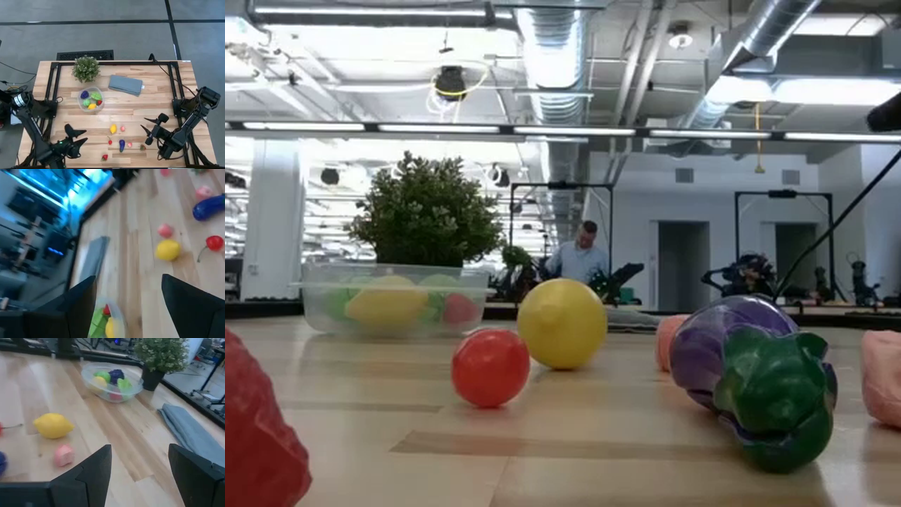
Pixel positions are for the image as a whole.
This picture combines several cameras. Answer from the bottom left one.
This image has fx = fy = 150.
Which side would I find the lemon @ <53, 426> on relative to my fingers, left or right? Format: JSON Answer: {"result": "left"}
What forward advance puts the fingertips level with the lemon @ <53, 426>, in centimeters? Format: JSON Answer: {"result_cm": 13.3}
